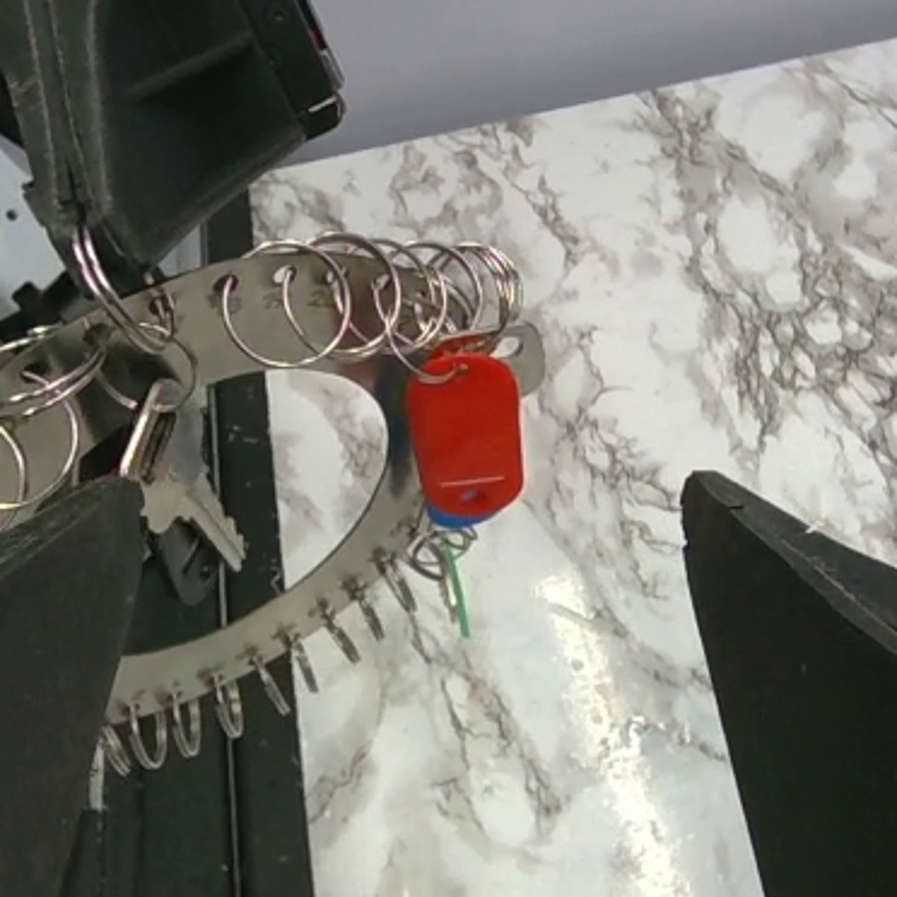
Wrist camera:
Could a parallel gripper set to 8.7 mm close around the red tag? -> no
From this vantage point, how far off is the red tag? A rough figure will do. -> approximately 187 mm
